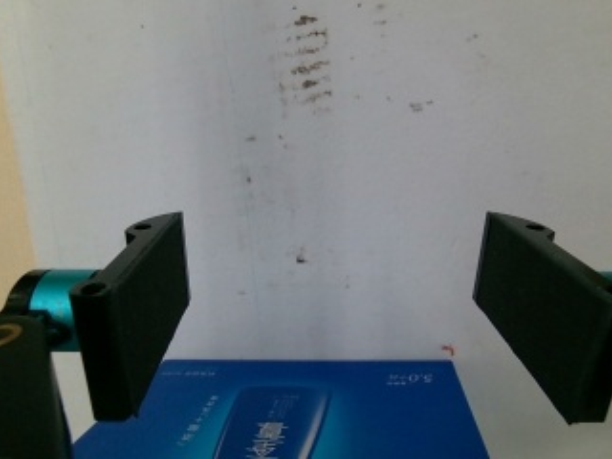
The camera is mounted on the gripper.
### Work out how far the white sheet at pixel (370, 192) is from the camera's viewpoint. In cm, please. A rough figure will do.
The camera is 32 centimetres from the white sheet at pixel (370, 192).

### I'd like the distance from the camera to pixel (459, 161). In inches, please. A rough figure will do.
Depth: 12 inches.

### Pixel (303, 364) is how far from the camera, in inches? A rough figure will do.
That's 13 inches.

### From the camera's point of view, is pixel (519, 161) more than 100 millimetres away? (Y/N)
Y

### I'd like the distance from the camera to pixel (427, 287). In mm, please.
Estimated at 324 millimetres.

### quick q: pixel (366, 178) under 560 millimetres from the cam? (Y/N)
Y

